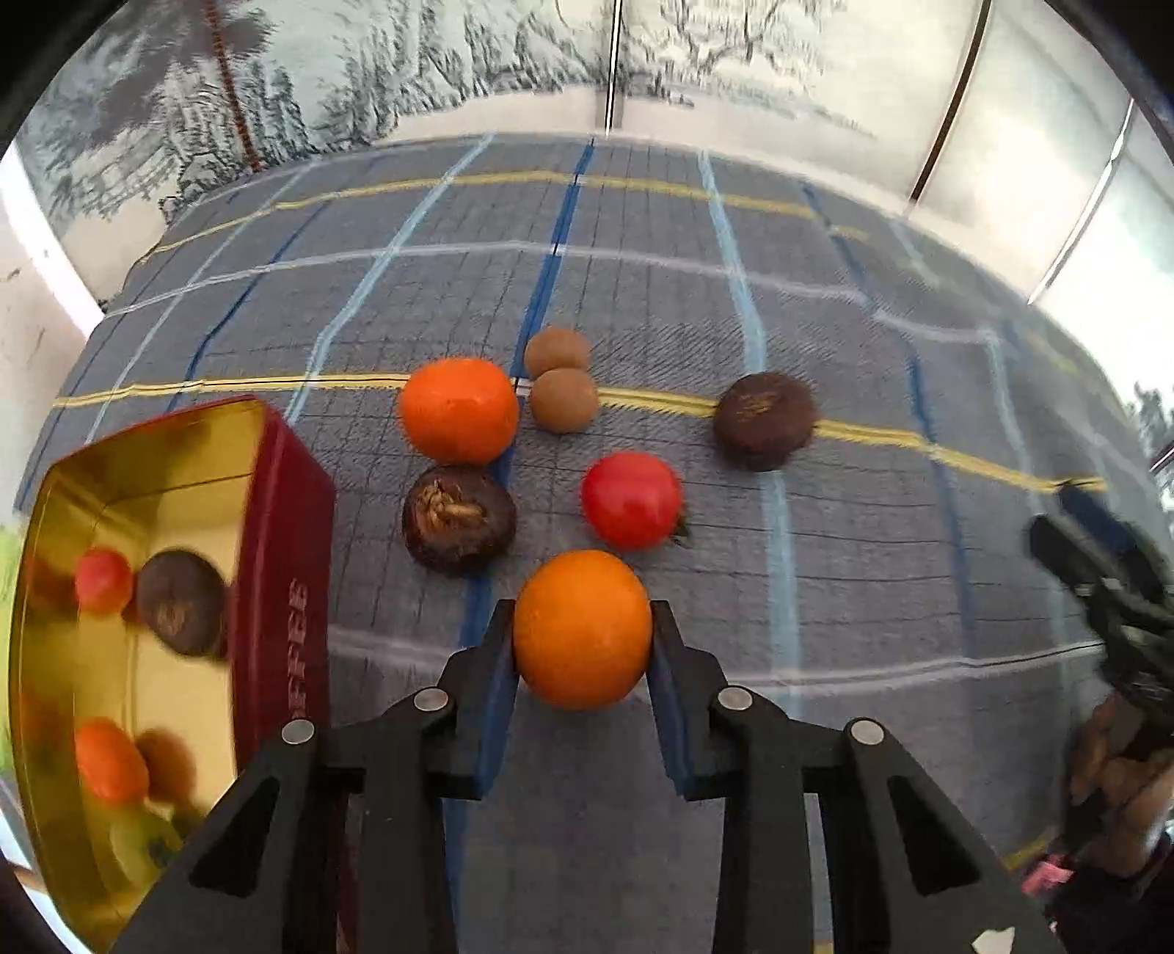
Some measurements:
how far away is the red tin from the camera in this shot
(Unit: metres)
0.109 meters
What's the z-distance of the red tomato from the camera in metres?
0.133 meters
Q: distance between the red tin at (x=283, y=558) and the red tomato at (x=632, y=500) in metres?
0.105 meters
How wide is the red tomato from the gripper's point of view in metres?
0.032 meters
